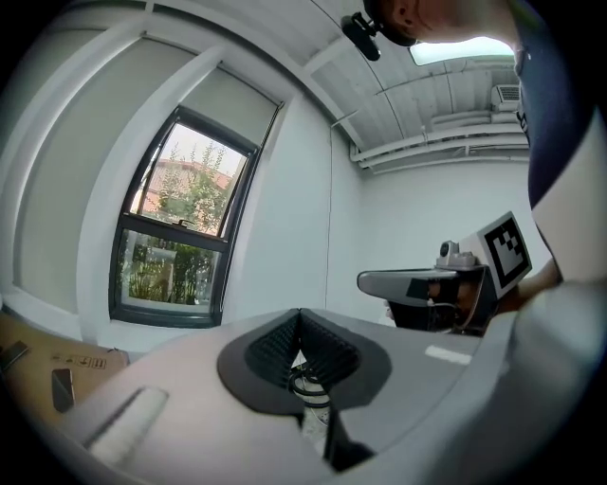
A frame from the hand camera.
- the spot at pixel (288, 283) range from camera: 0.998 metres
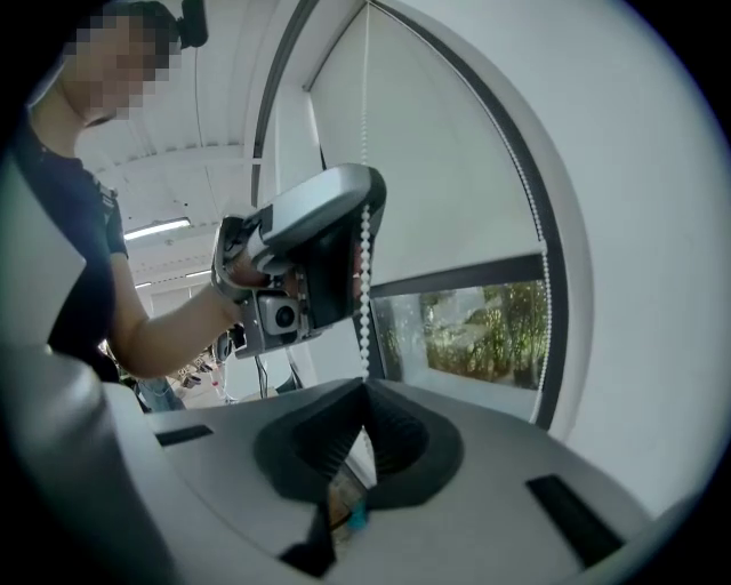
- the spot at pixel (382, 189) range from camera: 0.090 metres
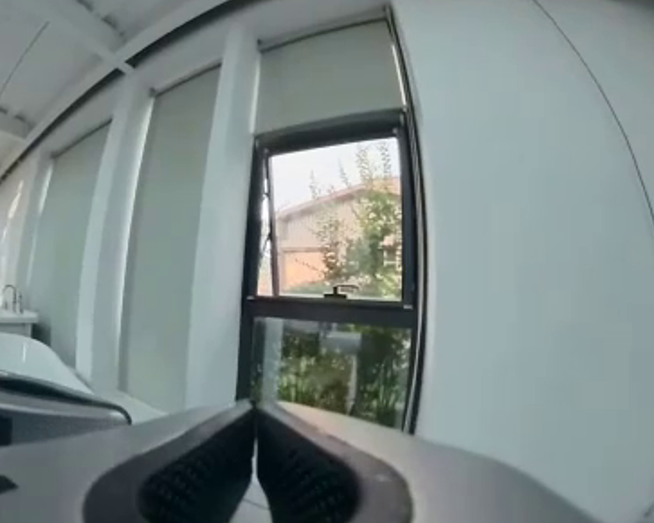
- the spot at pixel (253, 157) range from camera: 1.257 metres
